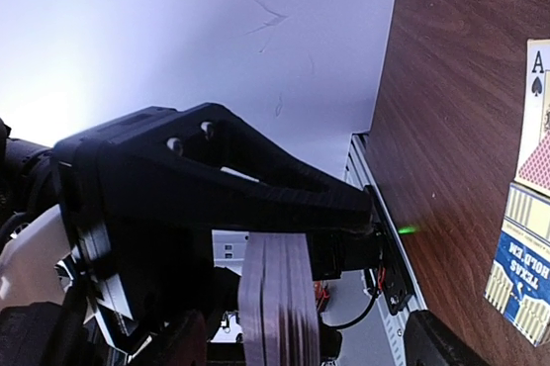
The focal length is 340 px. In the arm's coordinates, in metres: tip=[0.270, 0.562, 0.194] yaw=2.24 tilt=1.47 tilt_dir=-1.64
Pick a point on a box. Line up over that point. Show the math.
Box: pixel (546, 239)
Spot straight below the gripper: (305, 332)
Gap right in the image ≈ -0.042 m (measured in the arm's xy plane; from this camera angle, the point appears right of the landing spot)
Gap up in the image ≈ 0.022 m
Image right, in the arm's axes = (cos(yaw), sin(yaw)) = (cos(2.24), sin(2.24)) = (-0.620, 0.784)
Image up, in the arm's axes = (-sin(yaw), cos(yaw)) = (-0.784, -0.620)
Move = gap right × image right + gap up × image up = -0.042 × (-0.620, 0.784) + 0.022 × (-0.784, -0.620) = (0.009, -0.047) m
Target = tip + move = (0.270, 0.562) + (0.009, -0.047) = (0.279, 0.515) m
Length of the move = √(0.009² + (-0.047)²) = 0.048 m
Lined up before moving (within 0.02 m)? 0.048 ≥ 0.02, so no
